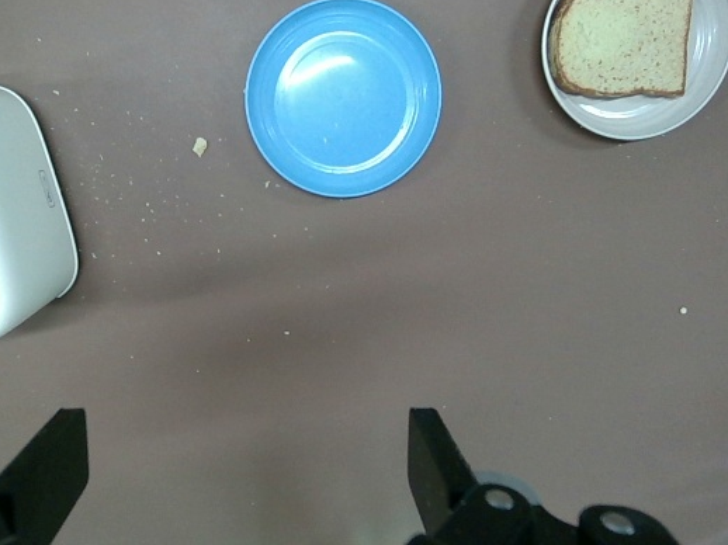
(1) How far are the fingers' ends from the blue plate at pixel (343, 89)?
Solution: 44.6 centimetres.
